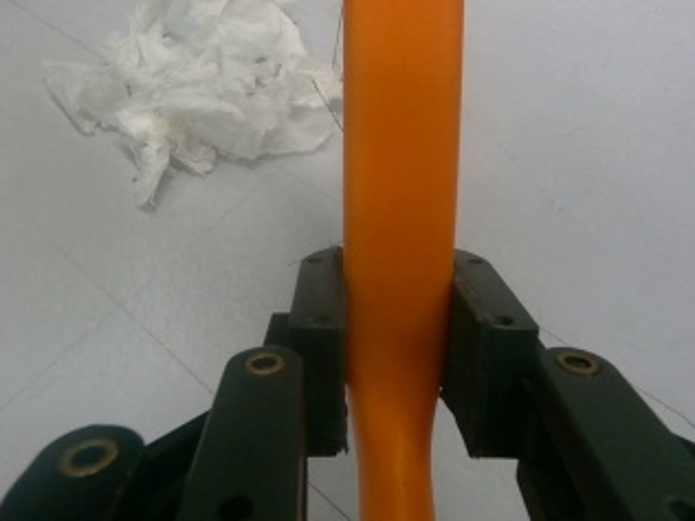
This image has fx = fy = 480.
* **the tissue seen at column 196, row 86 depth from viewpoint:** 25.1 cm
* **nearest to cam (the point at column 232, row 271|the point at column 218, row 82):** The point at column 232, row 271
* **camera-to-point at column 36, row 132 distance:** 24.2 cm
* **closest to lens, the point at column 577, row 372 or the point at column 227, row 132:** The point at column 577, row 372
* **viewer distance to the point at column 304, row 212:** 20.8 cm
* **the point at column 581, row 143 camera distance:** 22.3 cm
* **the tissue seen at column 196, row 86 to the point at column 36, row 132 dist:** 8.4 cm
